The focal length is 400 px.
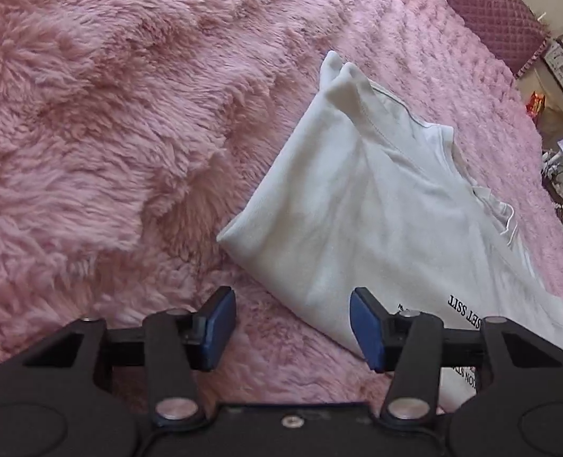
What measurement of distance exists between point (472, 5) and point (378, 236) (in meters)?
1.957

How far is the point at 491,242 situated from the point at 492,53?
1.818m

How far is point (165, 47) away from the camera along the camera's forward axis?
7.73 inches

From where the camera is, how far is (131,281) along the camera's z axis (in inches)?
4.87

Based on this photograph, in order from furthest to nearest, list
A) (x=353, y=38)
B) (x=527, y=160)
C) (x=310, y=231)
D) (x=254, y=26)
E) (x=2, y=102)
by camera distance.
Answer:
1. (x=527, y=160)
2. (x=353, y=38)
3. (x=254, y=26)
4. (x=310, y=231)
5. (x=2, y=102)

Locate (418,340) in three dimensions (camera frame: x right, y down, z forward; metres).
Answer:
(0.031, 0.026, 0.084)

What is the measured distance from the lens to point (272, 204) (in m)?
0.185

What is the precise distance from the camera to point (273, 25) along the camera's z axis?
12.16 inches

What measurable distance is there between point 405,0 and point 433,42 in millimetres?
245

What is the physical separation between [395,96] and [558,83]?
2.092 m

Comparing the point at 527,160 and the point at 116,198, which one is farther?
the point at 527,160

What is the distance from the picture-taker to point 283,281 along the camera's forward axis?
0.536ft

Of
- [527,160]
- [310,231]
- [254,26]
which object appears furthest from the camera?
[527,160]

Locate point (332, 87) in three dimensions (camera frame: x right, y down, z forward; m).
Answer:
(0.040, -0.110, 0.295)

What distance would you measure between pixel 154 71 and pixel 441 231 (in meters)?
0.238

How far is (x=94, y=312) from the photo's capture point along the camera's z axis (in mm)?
109

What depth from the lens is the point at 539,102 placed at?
1.720 m

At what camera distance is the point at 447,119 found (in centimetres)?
55.8

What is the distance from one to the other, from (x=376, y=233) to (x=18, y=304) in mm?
191

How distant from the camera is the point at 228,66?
0.720 feet

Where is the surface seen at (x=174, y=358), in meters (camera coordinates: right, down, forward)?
(-0.022, 0.027, 0.078)

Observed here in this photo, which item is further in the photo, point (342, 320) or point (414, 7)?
point (414, 7)

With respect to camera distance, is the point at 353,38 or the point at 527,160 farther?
the point at 527,160
